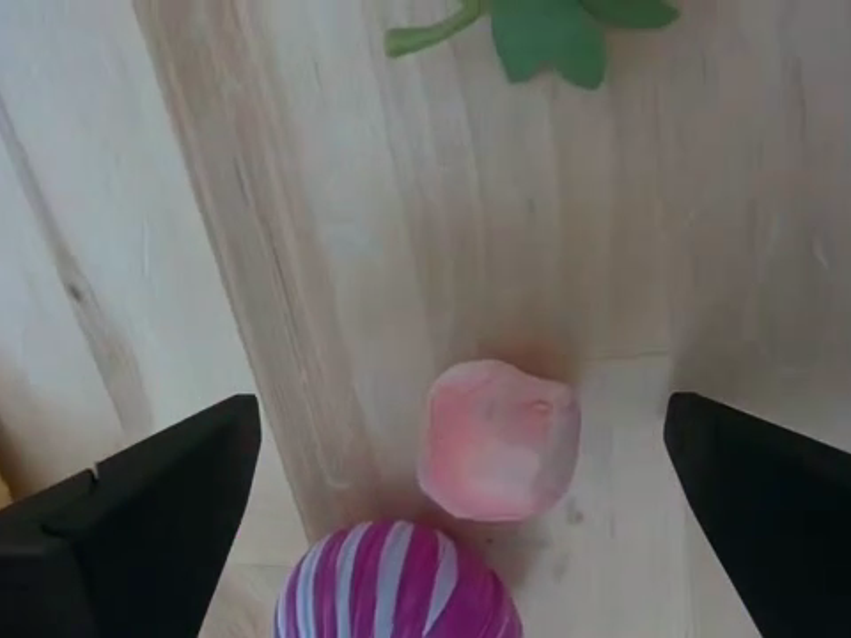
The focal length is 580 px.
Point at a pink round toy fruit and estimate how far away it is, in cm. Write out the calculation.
Location: (504, 415)
Endpoints: (425, 431), (577, 455)
Span in pixels = sqrt((577 - 425)^2 + (455 - 431)^2) = 154 px
Physical span: about 2.8 cm
Distance from the camera = focal length * physical span / span in pixels = 580 * 2.8 / 154 = 10.5 cm
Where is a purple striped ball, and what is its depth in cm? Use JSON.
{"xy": [385, 582], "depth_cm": 11.2}
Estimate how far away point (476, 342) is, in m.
0.12
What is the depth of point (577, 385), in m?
0.12
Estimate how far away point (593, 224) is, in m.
0.10
